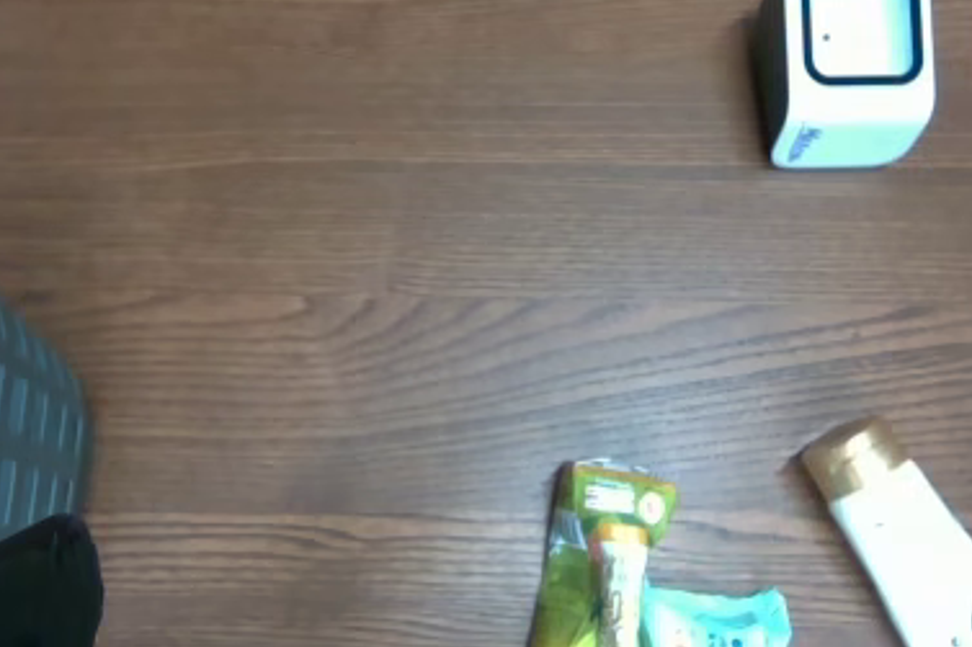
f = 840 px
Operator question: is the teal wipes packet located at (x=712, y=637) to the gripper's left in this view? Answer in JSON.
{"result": false}
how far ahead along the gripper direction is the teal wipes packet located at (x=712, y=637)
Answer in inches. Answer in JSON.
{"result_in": 8}
